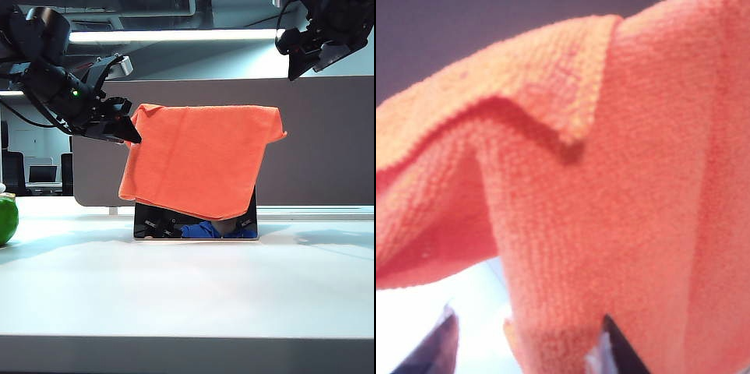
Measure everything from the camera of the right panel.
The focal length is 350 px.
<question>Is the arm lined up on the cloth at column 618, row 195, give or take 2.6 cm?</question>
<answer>no</answer>
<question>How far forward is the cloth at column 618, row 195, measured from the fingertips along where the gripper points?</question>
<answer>1.7 cm</answer>
